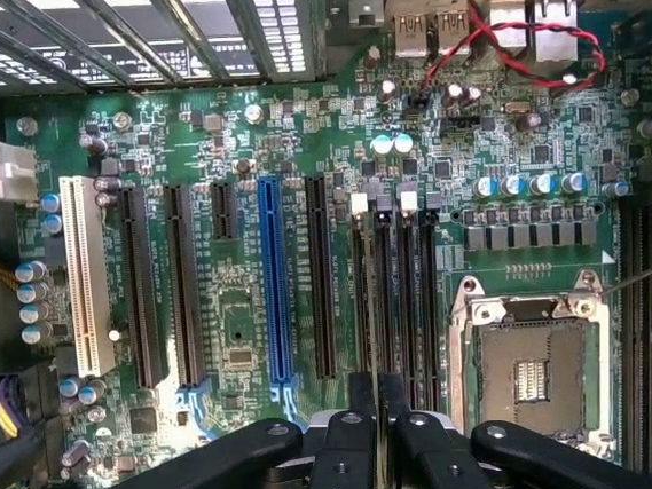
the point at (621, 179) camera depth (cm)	20.6
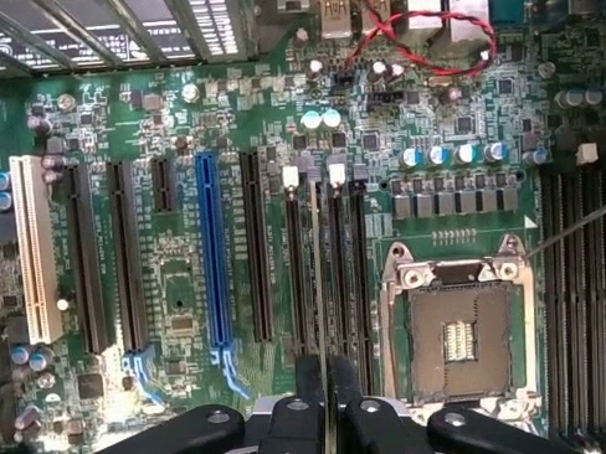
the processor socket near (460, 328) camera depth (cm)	24.4
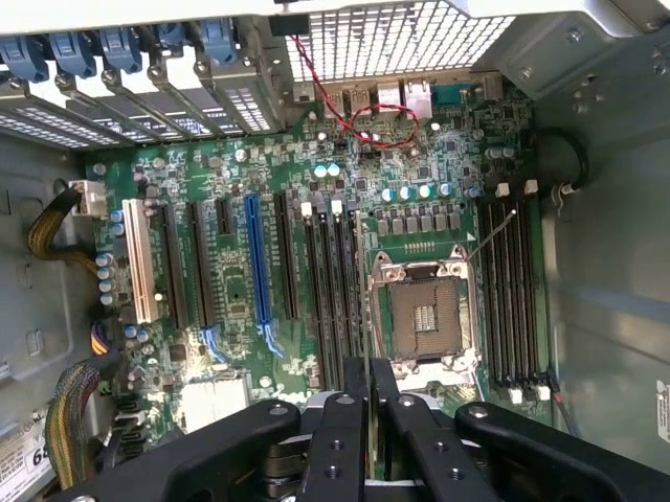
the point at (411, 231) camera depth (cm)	29.5
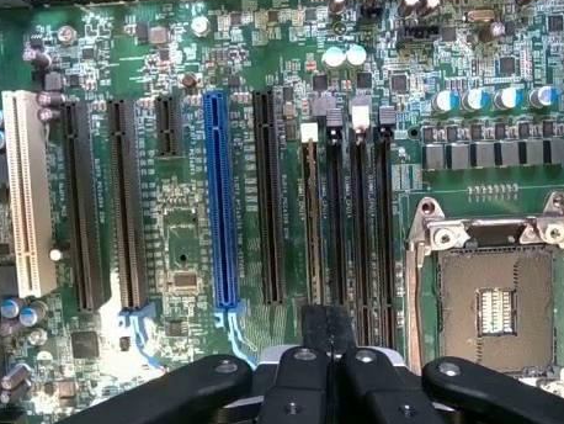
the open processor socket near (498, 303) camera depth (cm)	21.3
